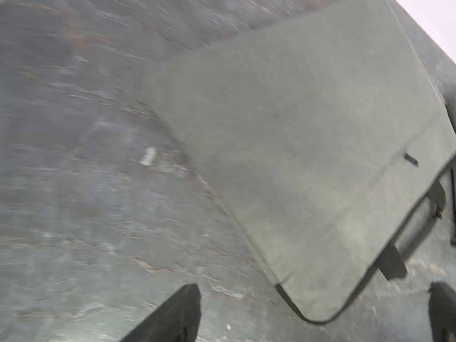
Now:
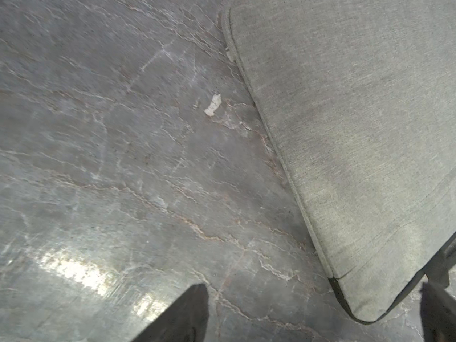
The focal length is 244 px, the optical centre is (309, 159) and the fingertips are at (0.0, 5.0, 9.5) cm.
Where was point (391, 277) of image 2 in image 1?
[339, 275]
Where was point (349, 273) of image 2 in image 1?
[291, 277]
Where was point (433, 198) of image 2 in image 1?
[365, 195]
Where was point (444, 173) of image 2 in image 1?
[373, 171]
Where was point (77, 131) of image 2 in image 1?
[29, 200]
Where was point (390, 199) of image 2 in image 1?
[320, 203]
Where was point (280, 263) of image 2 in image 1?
[231, 283]
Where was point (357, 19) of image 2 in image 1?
[260, 63]
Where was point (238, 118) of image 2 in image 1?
[173, 162]
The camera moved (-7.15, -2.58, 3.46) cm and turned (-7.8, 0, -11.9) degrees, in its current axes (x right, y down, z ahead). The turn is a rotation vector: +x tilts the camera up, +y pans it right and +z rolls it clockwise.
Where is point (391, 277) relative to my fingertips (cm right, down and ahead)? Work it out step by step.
Same point in image 1: (339, 275)
Lens distortion: small
Without the rotation = (339, 275) rotated by (7.8, 0, 11.9) degrees = (317, 240)
Shift in x = 317 - 391 = -74 px
Pixels from centre = 317 - 309 = 8 px
Depth = (focal length × move right - pixels from centre × move ahead) / shift = (244 × (-7.15) - 8 × 3.46) / (-74) = (-1744.6 - 27.68) / (-74) = -1772.28 / (-74) = 23.9 cm
Right of the camera ≈ 8.0 cm
Down from the camera ≈ 10.8 cm
From the fingertips = (right, down, depth) - fingertips = (8.0, 10.8, 23.9) - (0.0, 5.0, 9.5) = (8.0, 5.8, 14.4) cm
Between the fingers? no
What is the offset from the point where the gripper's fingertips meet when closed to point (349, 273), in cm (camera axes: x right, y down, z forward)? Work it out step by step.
Same point in image 1: (291, 277)
Lens distortion: small
Without the rotation = (291, 277) rotated by (7.8, 0, 11.9) degrees = (273, 233)
Shift in x = 273 - 349 = -76 px
Pixels from centre = 273 - 309 = -36 px
Depth = (focal length × move right - pixels from centre × move ahead) / shift = (244 × (-7.15) - (-36) × 3.46) / (-76) = (-1744.6 - (-124.56)) / (-76) = -1620.04 / (-76) = 21.3 cm
Right of the camera ≈ 3.5 cm
Down from the camera ≈ 9.3 cm
From the fingertips = (right, down, depth) - fingertips = (3.5, 9.3, 21.3) - (0.0, 5.0, 9.5) = (3.5, 4.3, 11.8) cm
Between the fingers? no
